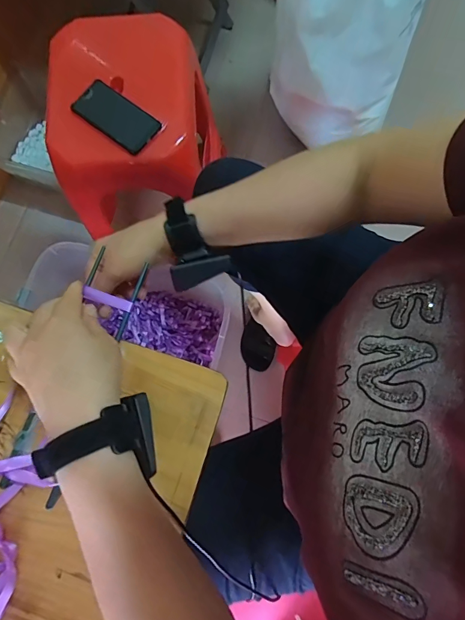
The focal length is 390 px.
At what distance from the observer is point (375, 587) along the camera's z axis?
0.201m

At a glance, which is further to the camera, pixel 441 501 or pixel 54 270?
pixel 54 270

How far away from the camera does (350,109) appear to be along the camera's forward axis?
3.220 ft

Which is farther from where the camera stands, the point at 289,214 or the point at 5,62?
the point at 5,62

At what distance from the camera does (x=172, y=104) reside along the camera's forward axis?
0.755m

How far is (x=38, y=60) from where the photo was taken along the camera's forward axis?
1.164 m

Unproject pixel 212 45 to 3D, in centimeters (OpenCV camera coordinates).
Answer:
(-7.2, -93.9, 138.3)

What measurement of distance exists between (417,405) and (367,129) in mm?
1027

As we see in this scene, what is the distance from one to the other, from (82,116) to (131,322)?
0.474 m

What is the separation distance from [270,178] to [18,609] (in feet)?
1.478

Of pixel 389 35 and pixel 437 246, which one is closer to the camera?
pixel 437 246

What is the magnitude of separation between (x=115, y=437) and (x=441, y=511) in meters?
0.206

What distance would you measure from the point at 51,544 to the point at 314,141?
1113mm

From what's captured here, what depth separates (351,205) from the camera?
1.220ft

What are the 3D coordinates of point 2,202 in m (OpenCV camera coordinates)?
(-0.698, -0.325, 1.178)

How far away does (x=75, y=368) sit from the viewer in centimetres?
29.7

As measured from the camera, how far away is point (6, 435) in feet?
1.192

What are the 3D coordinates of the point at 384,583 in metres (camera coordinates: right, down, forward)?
(0.077, 0.138, 0.197)

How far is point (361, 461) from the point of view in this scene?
0.231 metres

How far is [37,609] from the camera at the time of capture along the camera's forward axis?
332 millimetres

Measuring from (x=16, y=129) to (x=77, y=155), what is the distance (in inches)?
25.49

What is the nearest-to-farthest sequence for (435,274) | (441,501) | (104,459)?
1. (441,501)
2. (435,274)
3. (104,459)

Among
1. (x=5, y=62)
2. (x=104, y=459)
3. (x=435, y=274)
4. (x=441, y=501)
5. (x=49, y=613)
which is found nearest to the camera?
(x=441, y=501)
